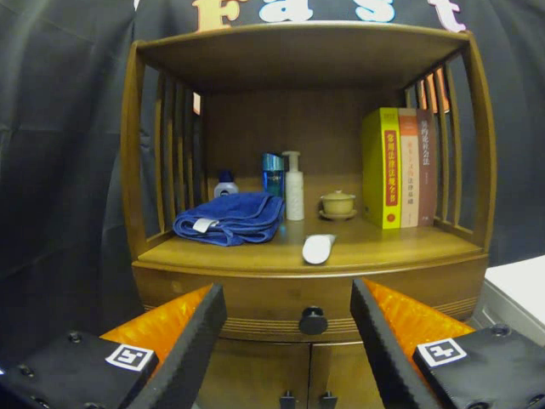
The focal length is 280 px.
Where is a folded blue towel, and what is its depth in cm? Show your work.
Pixel: (230, 218)
Endpoints: (175, 219), (281, 219)
Apparent size = 281 − 175 = 106 px
True size ≈ 20.8 cm
Depth = focal length × true size ÷ apparent size = 280 × 20.8 ÷ 106 = 54.9 cm
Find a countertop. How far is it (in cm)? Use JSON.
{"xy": [383, 247], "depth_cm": 43.5}
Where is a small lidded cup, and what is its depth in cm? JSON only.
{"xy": [337, 203], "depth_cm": 65.1}
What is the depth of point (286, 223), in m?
0.67
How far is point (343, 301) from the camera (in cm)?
35.5
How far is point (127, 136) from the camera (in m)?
0.40
